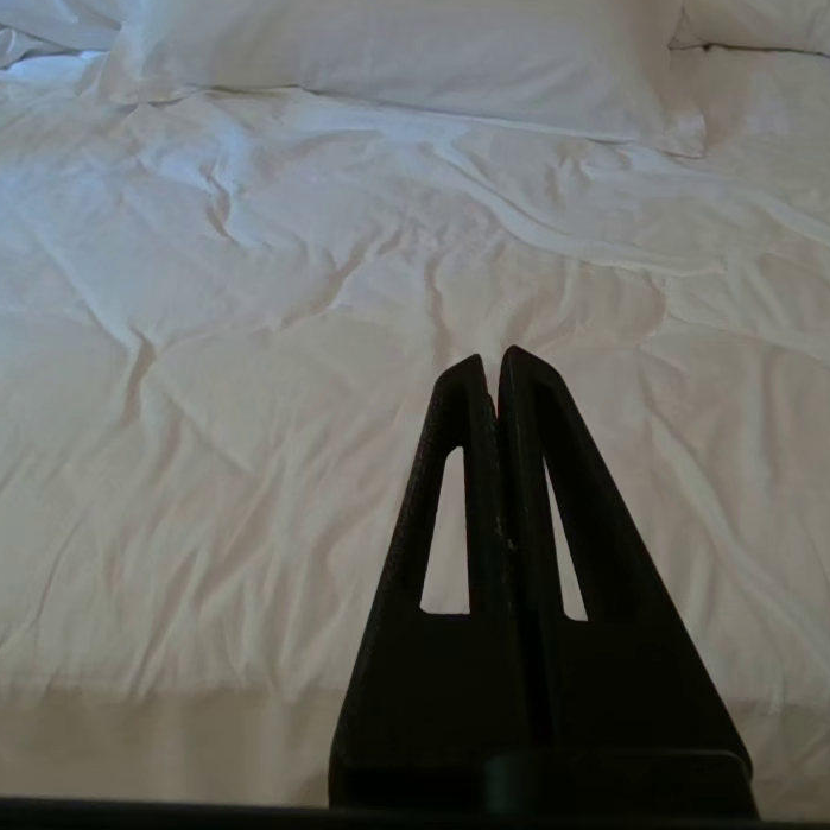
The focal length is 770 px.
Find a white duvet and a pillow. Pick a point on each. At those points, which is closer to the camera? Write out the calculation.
White duvet: pixel (51, 371), depth ≈ 63.0 cm
Pillow: pixel (511, 48), depth ≈ 93.6 cm
Compare the depths: 63.0 < 93.6
Answer: white duvet
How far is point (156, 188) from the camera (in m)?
0.87
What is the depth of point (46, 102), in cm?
104.8
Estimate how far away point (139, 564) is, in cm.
49.3
